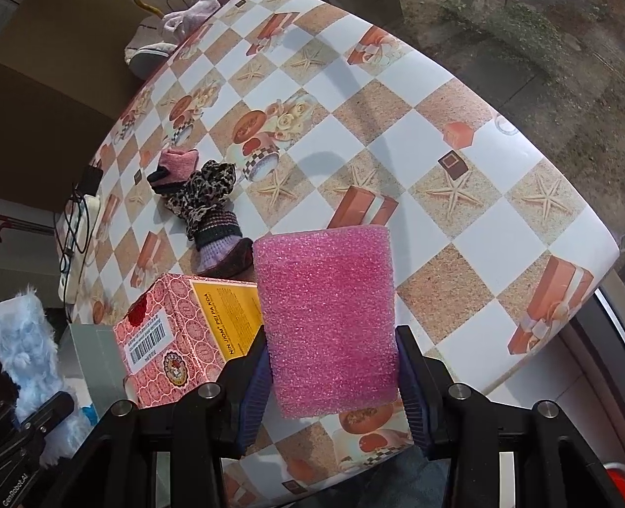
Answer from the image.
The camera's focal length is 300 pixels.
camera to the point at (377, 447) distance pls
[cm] 24 centimeters
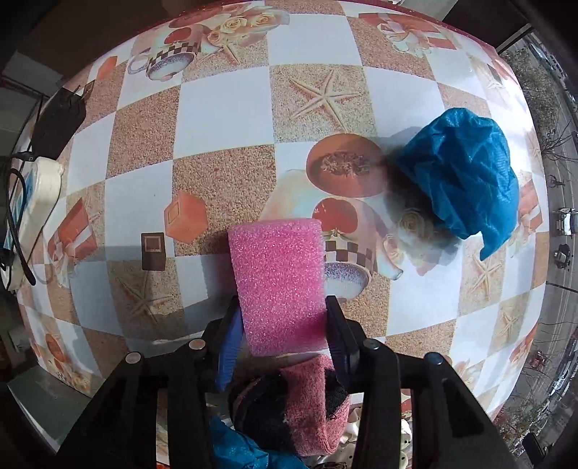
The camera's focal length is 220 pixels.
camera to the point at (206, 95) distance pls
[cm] 12 centimeters
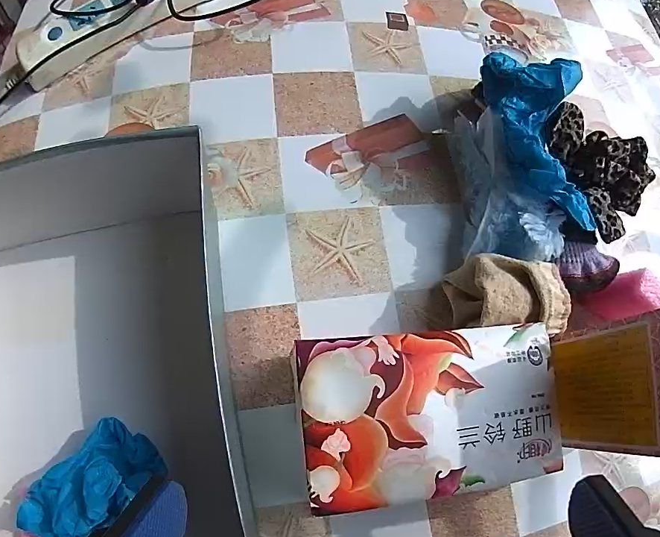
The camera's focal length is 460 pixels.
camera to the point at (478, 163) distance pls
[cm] 31 centimeters
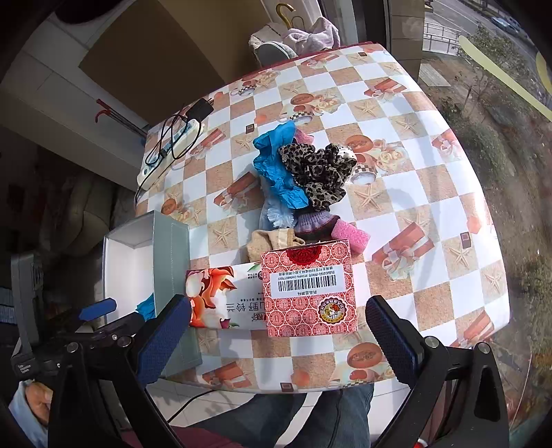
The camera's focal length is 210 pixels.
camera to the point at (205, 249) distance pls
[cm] 39 centimeters
